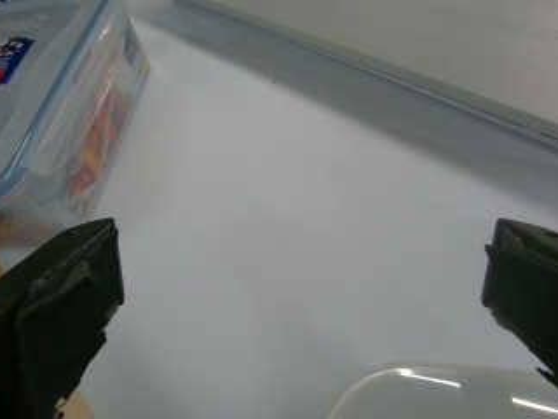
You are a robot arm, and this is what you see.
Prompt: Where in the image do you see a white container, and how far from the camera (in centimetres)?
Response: (440, 393), 16.0 cm

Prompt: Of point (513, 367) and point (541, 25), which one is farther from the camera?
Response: Point (541, 25).

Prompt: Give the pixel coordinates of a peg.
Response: Not in view.

